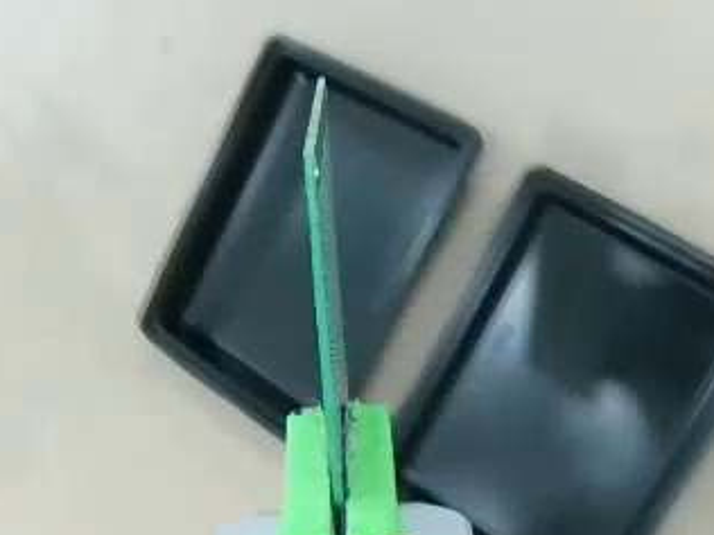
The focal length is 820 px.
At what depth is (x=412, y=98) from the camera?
0.407 m

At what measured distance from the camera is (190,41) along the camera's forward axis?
0.500 m

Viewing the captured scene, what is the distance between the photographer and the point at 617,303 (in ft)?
1.264

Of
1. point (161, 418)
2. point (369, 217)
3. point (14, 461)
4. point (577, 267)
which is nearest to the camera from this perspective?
point (577, 267)

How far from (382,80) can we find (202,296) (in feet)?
0.543

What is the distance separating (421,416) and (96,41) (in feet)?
1.108

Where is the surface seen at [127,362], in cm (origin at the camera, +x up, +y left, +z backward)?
(-6.1, 14.7, -51.2)

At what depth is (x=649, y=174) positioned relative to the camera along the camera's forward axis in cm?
38.4

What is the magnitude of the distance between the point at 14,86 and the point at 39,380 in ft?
0.710

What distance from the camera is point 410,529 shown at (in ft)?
0.384

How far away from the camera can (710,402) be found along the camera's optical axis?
0.355m

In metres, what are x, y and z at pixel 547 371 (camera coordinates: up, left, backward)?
(-0.052, -0.094, -0.398)

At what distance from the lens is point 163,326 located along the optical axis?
18.54 inches

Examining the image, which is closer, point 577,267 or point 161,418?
point 577,267

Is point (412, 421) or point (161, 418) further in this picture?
point (161, 418)

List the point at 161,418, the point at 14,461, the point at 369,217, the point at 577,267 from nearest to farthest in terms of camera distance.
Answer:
the point at 577,267
the point at 369,217
the point at 161,418
the point at 14,461

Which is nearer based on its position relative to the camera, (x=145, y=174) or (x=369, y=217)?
(x=369, y=217)

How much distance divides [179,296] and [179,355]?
0.124 feet

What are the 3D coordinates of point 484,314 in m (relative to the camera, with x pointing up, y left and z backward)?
(-0.024, -0.063, -0.405)

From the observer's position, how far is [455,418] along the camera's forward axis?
1.369 feet

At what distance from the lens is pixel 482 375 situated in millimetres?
412

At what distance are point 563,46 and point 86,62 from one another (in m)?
0.324

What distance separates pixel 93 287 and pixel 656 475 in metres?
0.364
